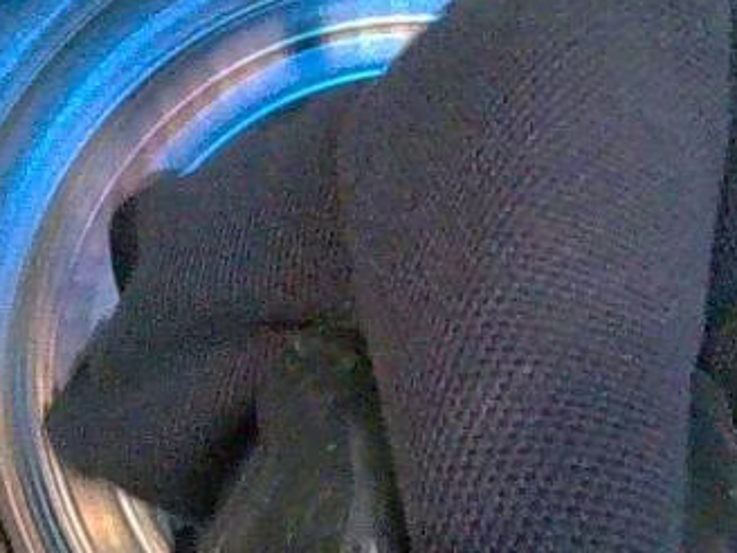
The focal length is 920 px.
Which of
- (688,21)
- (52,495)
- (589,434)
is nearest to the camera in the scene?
(589,434)

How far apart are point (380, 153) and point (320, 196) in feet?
0.041

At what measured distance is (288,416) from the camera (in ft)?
0.234

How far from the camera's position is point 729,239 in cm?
8.5

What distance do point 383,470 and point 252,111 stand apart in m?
0.487

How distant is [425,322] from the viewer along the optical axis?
0.065m

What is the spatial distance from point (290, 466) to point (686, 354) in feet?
0.102

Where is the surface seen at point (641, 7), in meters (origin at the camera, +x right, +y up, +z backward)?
(0.025, 0.024, -0.082)

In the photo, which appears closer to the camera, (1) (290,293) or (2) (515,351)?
(2) (515,351)

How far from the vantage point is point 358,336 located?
8.0cm

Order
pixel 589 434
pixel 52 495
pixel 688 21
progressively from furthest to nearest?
pixel 52 495
pixel 688 21
pixel 589 434

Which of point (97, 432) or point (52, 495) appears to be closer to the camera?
point (97, 432)

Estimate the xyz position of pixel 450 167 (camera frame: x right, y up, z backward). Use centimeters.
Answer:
(0.7, 0.9, -7.3)

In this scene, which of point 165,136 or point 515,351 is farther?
point 165,136

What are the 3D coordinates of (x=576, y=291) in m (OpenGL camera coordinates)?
(0.015, -0.001, -0.064)

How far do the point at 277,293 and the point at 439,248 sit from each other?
0.031 meters

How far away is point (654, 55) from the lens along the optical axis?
3.13 inches

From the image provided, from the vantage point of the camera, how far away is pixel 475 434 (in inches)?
2.34

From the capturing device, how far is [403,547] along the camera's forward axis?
61 mm

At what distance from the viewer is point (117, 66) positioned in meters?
0.517

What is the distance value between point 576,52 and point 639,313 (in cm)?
2.4

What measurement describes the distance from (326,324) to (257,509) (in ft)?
0.087

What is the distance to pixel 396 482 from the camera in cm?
6.4
